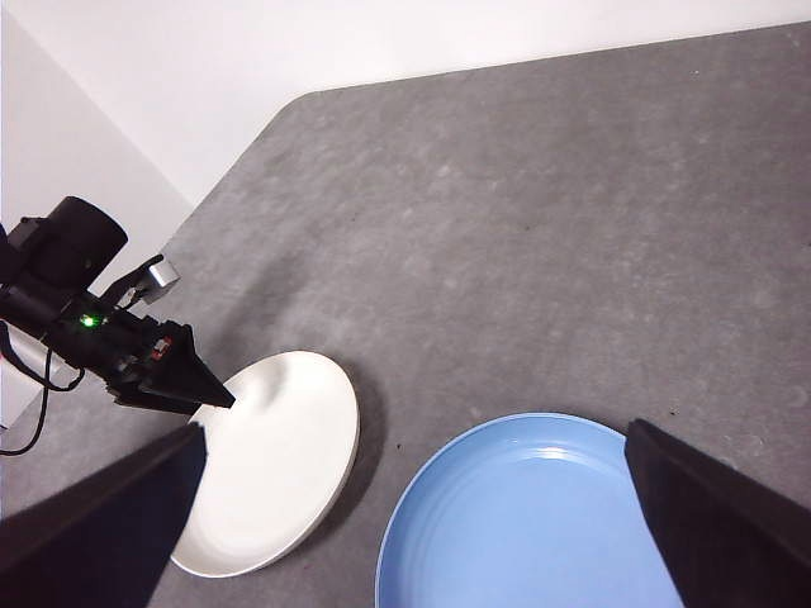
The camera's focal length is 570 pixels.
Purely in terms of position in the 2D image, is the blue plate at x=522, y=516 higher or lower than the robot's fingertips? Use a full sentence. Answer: The blue plate at x=522, y=516 is lower in the 2D image.
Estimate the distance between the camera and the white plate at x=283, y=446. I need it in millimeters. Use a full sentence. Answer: From where the picture was taken, the white plate at x=283, y=446 is about 508 mm away.
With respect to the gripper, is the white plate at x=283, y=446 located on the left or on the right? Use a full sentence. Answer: Compared with the jaws, the white plate at x=283, y=446 is off to the left.
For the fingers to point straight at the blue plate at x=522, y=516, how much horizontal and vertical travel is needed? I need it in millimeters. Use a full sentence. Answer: In the plane normal to the approach direction, the tool must move to align with the blue plate at x=522, y=516 by 70 mm right and 198 mm down.
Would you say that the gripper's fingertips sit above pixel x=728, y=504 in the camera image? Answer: Yes.
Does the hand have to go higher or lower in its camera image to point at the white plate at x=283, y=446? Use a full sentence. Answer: Pointing the TCP at the white plate at x=283, y=446 means moving it in the image down.
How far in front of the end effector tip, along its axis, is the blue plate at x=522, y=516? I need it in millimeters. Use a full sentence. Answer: In the pointing direction, the distance still to close between the jaws and the blue plate at x=522, y=516 is 198 mm.
